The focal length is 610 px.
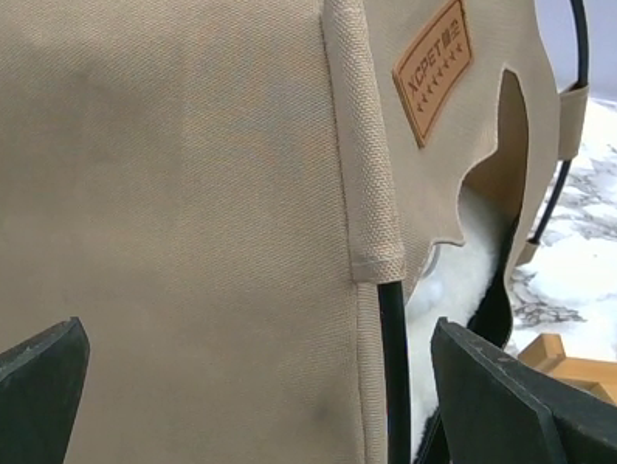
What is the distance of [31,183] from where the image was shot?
19.9cm

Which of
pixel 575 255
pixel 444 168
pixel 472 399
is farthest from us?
pixel 575 255

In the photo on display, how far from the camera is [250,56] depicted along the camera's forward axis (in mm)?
168

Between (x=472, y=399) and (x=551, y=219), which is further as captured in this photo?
(x=551, y=219)

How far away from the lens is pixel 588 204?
629 mm

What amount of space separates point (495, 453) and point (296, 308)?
7.8 centimetres

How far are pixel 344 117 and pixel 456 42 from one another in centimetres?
11.5

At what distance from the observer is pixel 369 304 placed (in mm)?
163

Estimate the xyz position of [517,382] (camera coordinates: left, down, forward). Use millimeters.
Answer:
(-36, 26, 103)

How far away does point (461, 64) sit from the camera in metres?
0.248

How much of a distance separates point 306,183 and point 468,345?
0.063m

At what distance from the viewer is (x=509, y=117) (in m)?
0.337

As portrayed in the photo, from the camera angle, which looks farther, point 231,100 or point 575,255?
point 575,255

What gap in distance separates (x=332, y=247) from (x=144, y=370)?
84 mm

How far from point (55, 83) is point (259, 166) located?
0.071 metres

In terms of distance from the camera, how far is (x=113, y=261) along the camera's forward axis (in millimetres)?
196

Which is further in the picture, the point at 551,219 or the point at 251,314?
the point at 551,219

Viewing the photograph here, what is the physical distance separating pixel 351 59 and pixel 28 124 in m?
0.111

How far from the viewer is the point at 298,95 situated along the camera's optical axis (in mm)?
164

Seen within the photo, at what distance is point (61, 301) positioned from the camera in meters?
0.210

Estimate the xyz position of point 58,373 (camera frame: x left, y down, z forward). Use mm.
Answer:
(54, 30, 127)

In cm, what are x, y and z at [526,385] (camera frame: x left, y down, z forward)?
(-3.6, 2.6, 10.2)

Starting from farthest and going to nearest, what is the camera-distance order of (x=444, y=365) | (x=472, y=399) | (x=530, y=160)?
(x=530, y=160) > (x=444, y=365) > (x=472, y=399)
